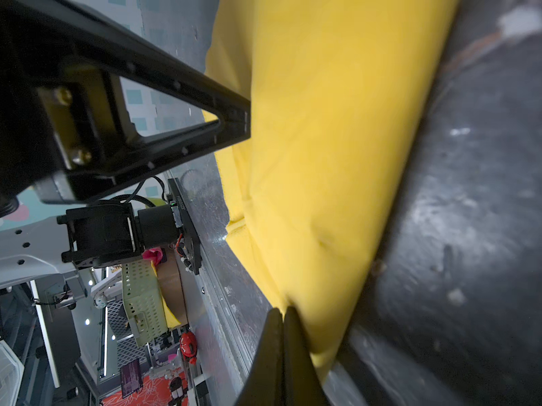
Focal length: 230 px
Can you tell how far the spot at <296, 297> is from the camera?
approximately 8.3 cm
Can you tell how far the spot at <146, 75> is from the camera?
approximately 8.4 cm
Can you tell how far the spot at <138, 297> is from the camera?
approximately 63.8 cm
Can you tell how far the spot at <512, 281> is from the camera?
approximately 3.9 cm
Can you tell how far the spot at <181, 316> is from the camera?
approximately 73.5 cm
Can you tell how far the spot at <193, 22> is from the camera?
approximately 16.7 cm
